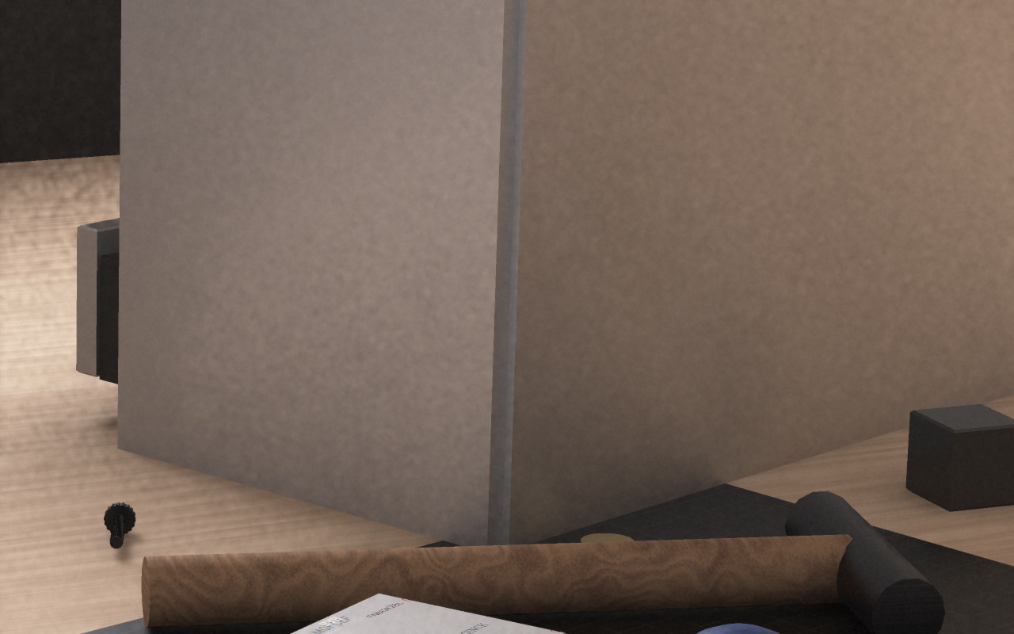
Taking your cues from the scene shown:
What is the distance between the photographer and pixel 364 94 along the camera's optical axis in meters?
1.48

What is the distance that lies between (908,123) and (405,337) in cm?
26.7

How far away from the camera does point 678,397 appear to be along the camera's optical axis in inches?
60.84

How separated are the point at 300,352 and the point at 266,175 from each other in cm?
7.0

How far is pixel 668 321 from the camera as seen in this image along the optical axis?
153.1 cm

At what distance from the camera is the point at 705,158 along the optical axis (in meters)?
1.53

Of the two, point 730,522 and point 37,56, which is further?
point 37,56

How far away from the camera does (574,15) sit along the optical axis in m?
1.45

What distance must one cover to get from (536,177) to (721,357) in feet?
0.48

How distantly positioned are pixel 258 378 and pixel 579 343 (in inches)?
5.32

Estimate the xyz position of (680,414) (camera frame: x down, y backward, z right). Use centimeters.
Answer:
(3.8, -154.8, 6.8)

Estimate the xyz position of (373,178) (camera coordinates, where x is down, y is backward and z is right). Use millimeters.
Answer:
(-52, -1484, -50)

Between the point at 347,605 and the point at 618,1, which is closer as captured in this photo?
the point at 347,605

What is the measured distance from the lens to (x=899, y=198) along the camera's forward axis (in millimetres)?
1639

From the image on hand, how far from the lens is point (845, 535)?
142.4 centimetres

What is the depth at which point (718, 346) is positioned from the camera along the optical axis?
155.9cm

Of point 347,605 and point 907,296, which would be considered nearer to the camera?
point 347,605
